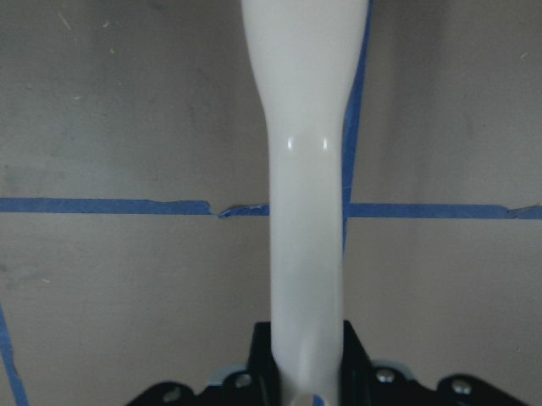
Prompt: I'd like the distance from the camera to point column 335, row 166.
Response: 12.8 centimeters

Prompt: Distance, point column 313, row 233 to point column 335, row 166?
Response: 2.3 centimeters

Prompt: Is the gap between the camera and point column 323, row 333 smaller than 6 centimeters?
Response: No

